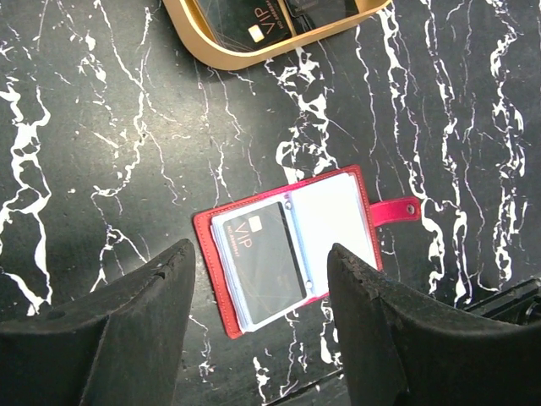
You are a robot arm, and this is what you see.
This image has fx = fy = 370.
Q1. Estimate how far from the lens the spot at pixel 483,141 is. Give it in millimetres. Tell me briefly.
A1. Its depth is about 411 mm.

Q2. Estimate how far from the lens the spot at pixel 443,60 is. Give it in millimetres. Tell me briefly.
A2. Its depth is about 382 mm.

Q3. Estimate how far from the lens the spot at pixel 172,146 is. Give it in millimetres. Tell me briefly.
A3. Its depth is about 272 mm.

